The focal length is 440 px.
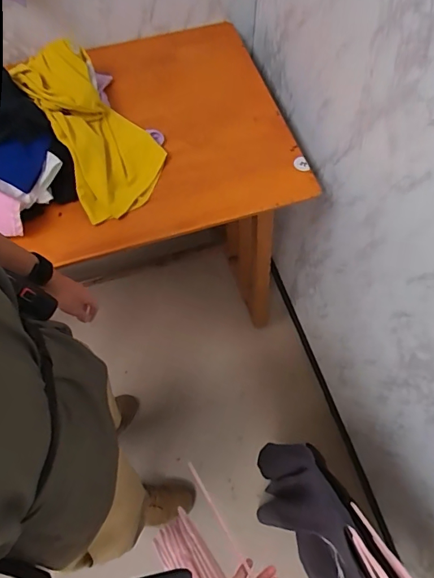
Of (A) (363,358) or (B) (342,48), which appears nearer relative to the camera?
(B) (342,48)

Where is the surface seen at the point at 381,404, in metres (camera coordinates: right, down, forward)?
(0.403, 0.285, 1.079)

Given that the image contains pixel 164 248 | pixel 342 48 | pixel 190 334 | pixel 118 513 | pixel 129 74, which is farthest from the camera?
pixel 190 334

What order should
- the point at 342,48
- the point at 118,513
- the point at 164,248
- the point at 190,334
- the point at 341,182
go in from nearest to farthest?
the point at 118,513, the point at 342,48, the point at 341,182, the point at 164,248, the point at 190,334

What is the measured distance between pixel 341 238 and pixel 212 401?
706 mm

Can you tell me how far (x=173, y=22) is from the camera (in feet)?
3.606

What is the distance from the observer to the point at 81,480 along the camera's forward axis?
0.491m

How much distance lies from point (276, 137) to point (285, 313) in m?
0.722

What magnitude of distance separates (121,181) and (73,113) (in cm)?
16.9

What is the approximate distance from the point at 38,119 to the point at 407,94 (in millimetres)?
658

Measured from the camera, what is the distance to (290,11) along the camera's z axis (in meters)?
0.967

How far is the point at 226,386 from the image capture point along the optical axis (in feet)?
4.801

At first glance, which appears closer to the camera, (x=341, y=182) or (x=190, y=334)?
(x=341, y=182)

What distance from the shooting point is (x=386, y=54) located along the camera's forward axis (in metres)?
0.702

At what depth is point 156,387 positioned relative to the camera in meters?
1.455

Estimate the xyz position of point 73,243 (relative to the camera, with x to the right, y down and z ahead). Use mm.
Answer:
(-281, -90, 865)

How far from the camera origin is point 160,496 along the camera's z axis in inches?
49.98

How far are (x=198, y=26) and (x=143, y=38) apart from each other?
0.142m

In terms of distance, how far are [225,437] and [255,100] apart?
0.973 metres

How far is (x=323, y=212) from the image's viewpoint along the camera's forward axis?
1.066 m

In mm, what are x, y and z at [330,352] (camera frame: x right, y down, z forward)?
(335, 189, 1300)

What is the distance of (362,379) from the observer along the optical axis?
114.5 centimetres

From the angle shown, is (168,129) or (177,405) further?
(177,405)
